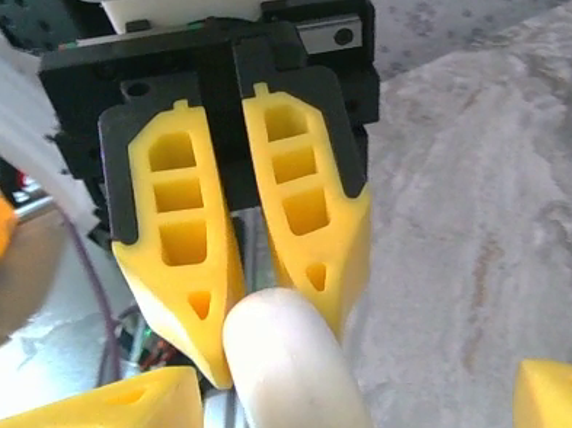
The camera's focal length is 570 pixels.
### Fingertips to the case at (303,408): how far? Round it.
around 1 centimeter

